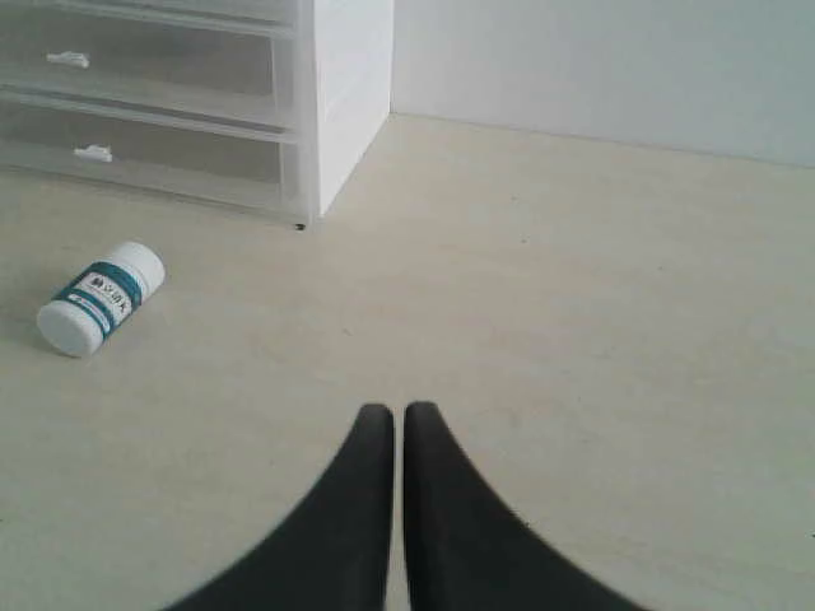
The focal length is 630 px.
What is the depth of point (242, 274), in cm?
42.7
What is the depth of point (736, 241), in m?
0.496
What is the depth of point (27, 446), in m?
0.307
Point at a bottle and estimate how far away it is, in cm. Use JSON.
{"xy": [117, 283], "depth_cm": 36.9}
